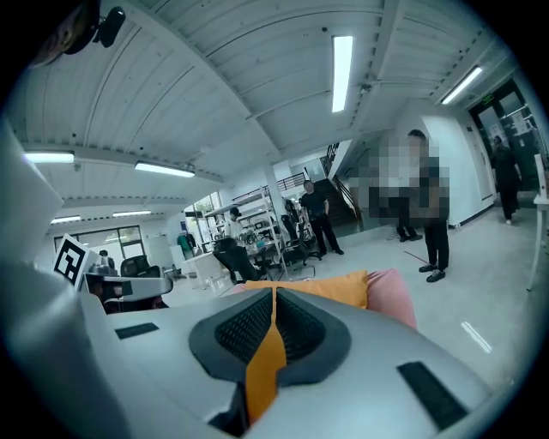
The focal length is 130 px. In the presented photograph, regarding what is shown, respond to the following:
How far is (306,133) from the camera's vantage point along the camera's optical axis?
2.636m

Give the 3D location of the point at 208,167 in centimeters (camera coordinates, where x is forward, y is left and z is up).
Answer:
(294.0, 166.1, 138.7)

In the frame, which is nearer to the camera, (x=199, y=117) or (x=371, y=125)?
(x=199, y=117)

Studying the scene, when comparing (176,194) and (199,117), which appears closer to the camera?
(199,117)

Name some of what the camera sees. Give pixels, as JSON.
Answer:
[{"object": "pillow", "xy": [266, 364]}]

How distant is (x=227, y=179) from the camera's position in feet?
11.850

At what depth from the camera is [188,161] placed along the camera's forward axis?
7.805 ft

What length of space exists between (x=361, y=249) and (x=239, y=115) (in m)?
3.530

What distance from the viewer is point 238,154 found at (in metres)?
2.842

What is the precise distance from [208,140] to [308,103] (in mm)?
1906

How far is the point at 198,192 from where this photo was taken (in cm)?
394.8

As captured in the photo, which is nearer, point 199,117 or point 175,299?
point 199,117

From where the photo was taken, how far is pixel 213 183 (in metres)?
3.677

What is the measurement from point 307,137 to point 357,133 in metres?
1.277

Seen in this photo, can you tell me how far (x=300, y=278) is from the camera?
2200 millimetres

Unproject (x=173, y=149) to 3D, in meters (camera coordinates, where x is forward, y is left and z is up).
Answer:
(1.852, 1.860, 1.344)

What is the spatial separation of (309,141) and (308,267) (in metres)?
2.974

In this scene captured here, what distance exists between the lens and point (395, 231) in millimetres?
2553
